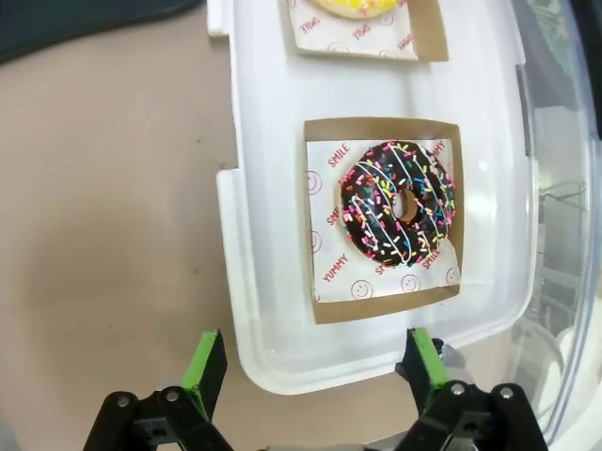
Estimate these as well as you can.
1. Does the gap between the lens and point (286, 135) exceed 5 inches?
yes
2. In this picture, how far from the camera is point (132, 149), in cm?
approximately 22.3 centimetres
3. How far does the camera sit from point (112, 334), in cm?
approximately 23.8 centimetres
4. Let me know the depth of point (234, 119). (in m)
approximately 0.215 metres
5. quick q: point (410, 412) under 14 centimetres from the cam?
no
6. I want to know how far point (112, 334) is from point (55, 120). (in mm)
approximately 178 millimetres
